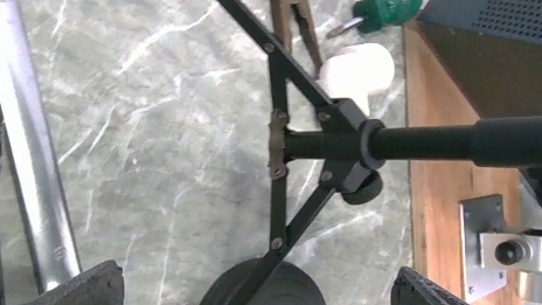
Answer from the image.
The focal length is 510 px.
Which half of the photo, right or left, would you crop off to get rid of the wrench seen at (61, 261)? Left.
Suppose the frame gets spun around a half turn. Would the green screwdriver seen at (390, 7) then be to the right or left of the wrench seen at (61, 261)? Left.
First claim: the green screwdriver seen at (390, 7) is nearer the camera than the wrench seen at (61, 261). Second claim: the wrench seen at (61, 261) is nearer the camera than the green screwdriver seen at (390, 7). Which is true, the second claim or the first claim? The second claim.
